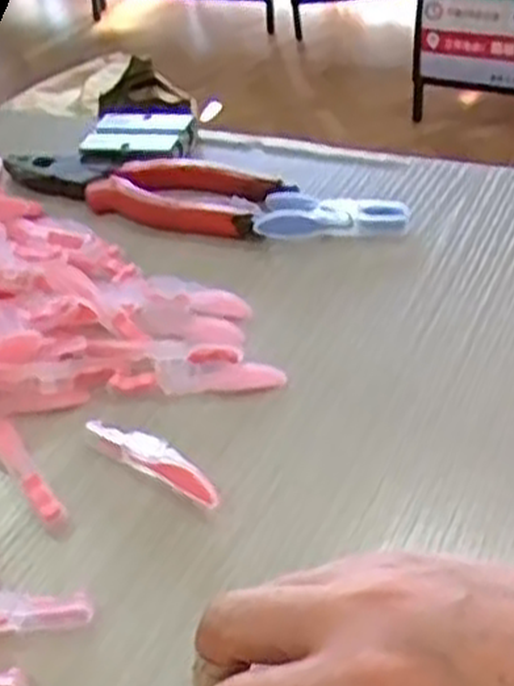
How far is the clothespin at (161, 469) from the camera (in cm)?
37.5
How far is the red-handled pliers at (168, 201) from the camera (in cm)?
54.5
